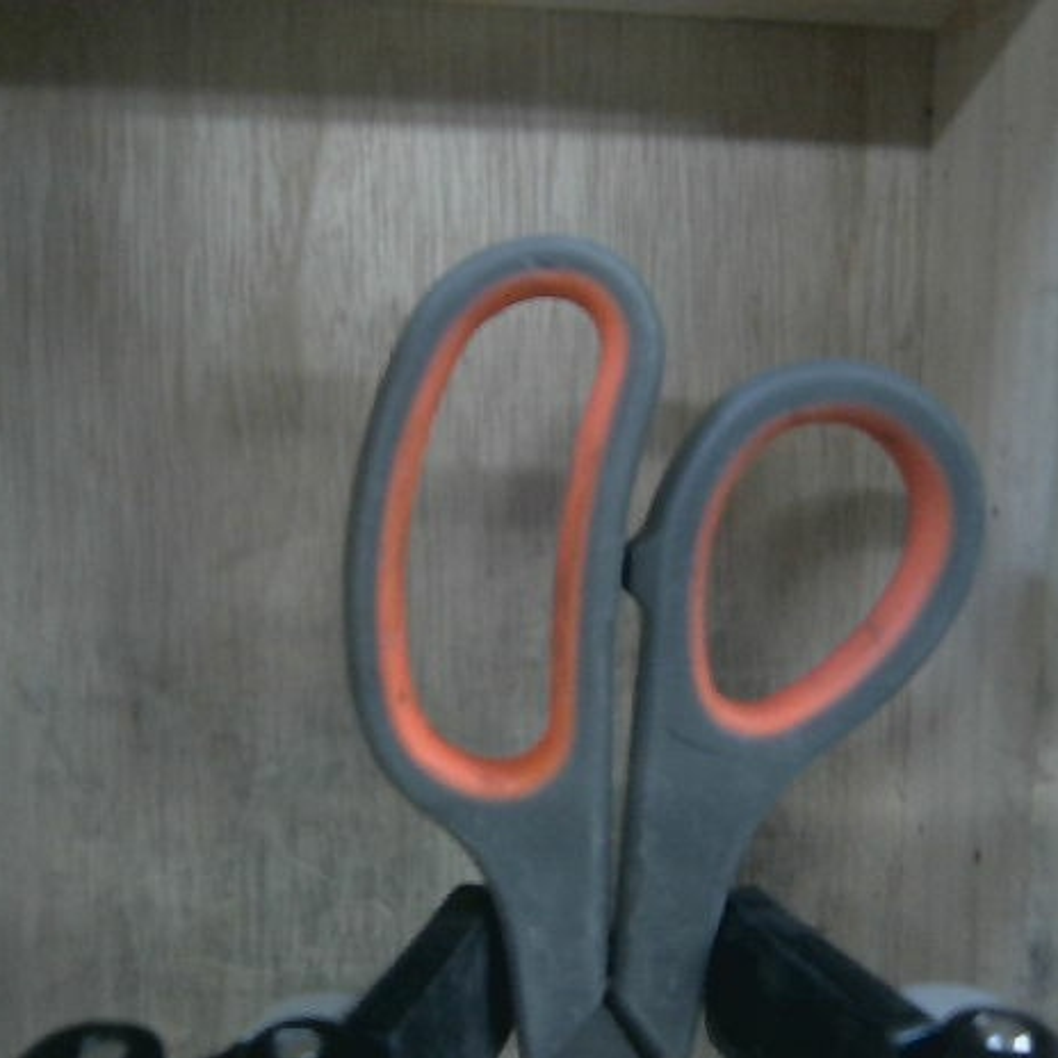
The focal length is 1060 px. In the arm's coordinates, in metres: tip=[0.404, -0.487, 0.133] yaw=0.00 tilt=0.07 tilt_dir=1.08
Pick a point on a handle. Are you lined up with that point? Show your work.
Handle: pixel (532, 815)
Where the gripper would land: (603, 931)
Offset right in the image ≈ -0.011 m
Offset up in the image ≈ 0.027 m
Image right, in the arm's axes = (cos(yaw), sin(yaw)) = (cos(0.00), sin(0.00)) = (1.000, 0.000)
Image up, in the arm's axes = (-sin(yaw), cos(yaw)) = (0.000, 1.000)
Move = offset right × image right + offset up × image up = -0.011 × (1.000, 0.000) + 0.027 × (0.000, 1.000) = (-0.011, 0.027) m
Target = tip + move = (0.404, -0.487) + (-0.011, 0.027) = (0.393, -0.460) m
Length of the move = √((-0.011)² + 0.027²) = 0.029 m
Lined up (within 0.02 m)? 0.029 ≥ 0.02, so no
